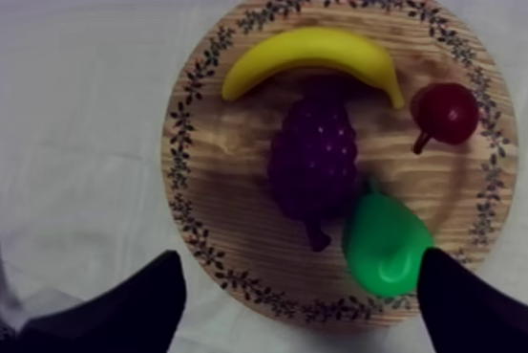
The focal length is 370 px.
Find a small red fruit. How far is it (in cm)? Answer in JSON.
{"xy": [446, 109], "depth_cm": 25.0}
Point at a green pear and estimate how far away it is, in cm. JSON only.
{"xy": [386, 244], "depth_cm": 23.9}
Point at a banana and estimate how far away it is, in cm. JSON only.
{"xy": [309, 54], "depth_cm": 25.9}
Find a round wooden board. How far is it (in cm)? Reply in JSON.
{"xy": [180, 134], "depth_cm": 30.4}
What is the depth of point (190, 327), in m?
0.322
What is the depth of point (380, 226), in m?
0.246
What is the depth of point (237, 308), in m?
0.315
